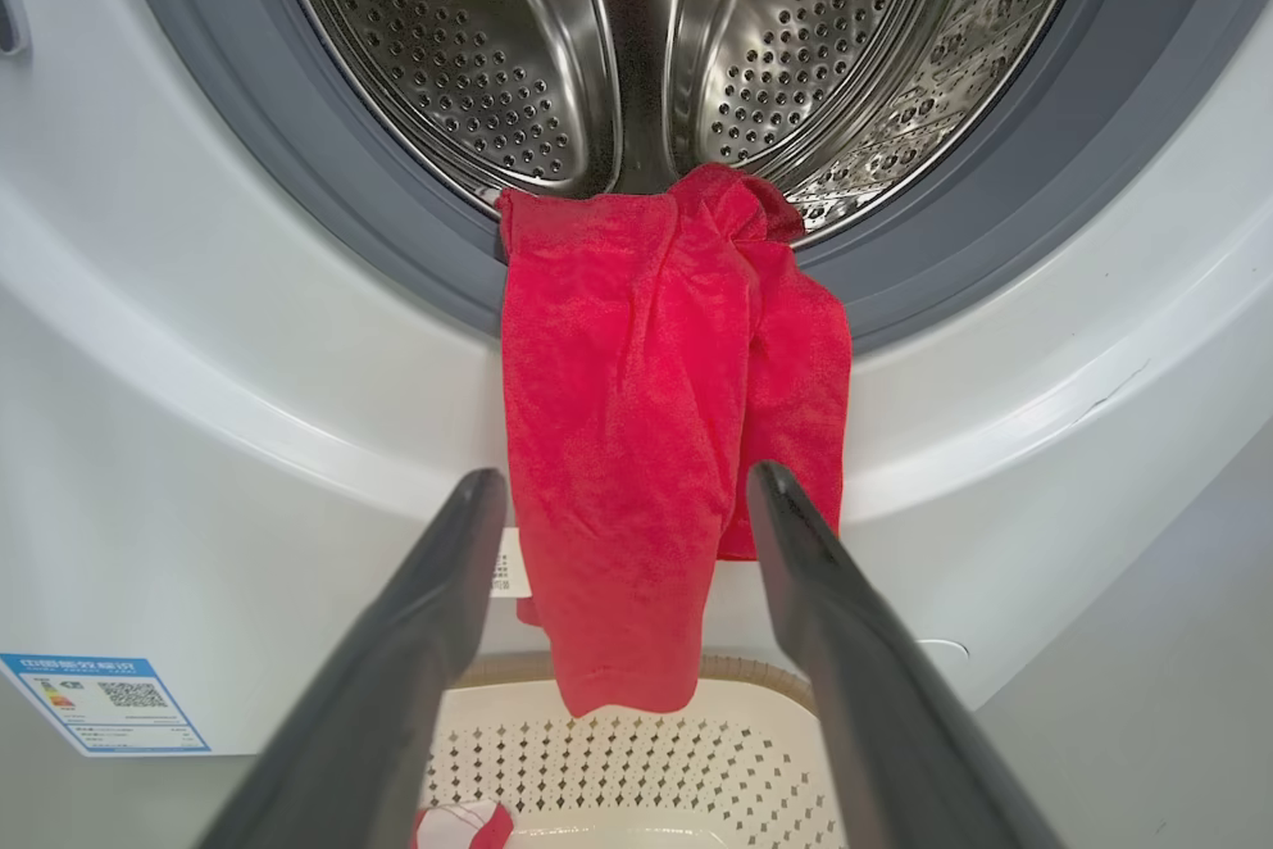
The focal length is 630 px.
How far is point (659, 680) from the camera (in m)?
0.213
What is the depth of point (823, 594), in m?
0.072
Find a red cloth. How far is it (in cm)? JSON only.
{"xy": [677, 337], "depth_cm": 19.8}
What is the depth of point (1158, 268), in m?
0.238
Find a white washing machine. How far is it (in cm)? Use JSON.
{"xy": [164, 273], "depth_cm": 18.4}
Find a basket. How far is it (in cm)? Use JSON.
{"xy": [700, 776], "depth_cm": 35.1}
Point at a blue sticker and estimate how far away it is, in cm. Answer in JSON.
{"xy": [101, 697], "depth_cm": 28.5}
